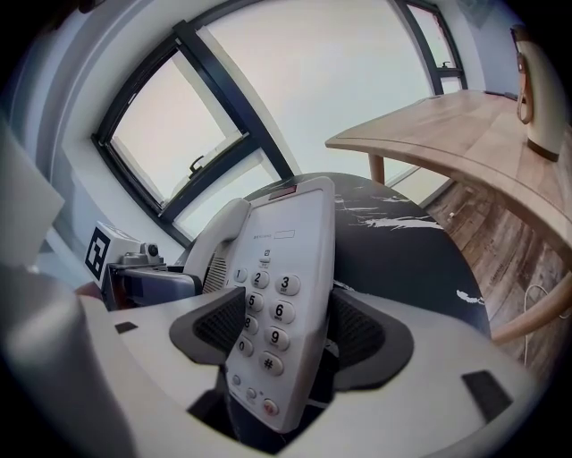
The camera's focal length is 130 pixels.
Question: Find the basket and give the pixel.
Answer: no basket in view

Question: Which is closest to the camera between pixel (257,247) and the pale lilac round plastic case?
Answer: pale lilac round plastic case not found

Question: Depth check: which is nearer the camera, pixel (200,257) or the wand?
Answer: not found

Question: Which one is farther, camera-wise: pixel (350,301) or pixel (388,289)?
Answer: pixel (388,289)

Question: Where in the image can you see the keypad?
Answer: (268,313)

